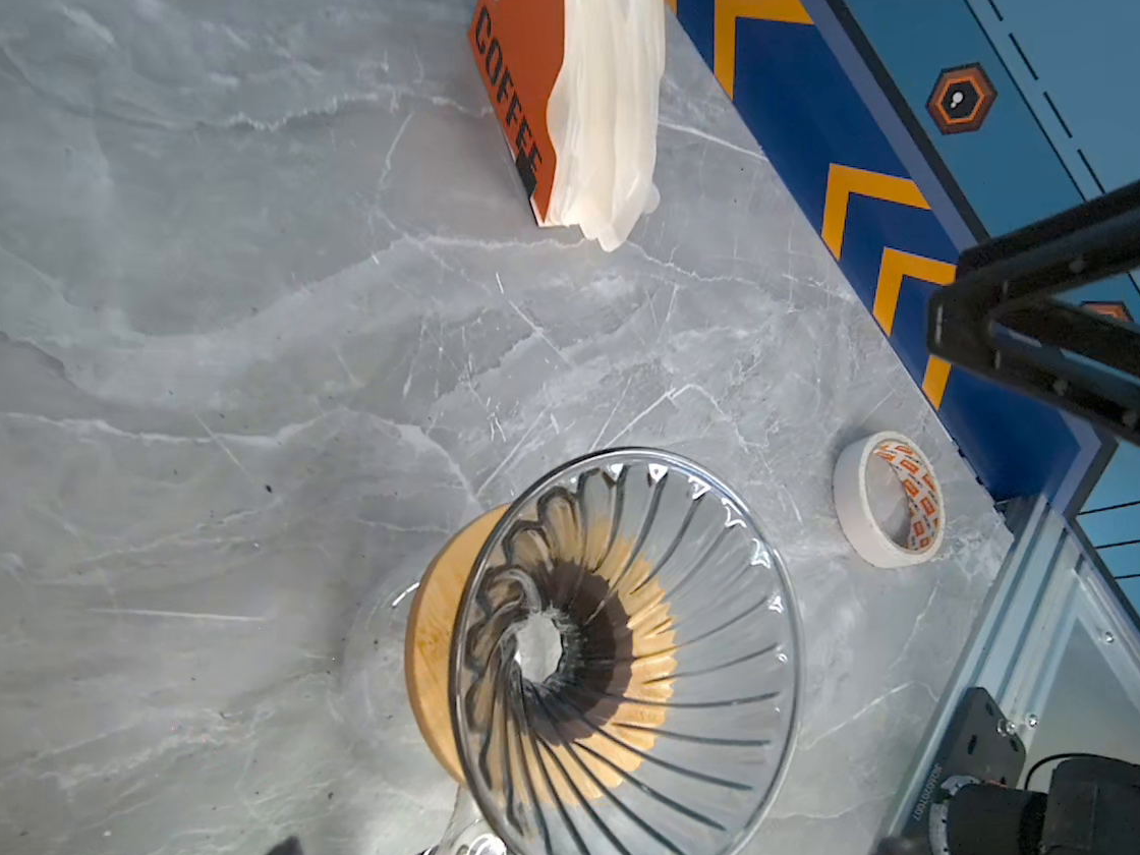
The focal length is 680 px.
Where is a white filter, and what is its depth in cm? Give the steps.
Position in the image: (600, 105)
Edge pixels: (560, 68), (662, 72)
Span in pixels = √((662 − 560)² + (72 − 68)²) = 102 px
Physical span ≈ 5.6 cm
Distance = focal length × physical span ÷ span in pixels = 680 × 5.6 ÷ 102 = 37.3 cm
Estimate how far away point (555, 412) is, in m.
0.40
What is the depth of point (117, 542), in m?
0.28
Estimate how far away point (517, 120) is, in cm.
40.6
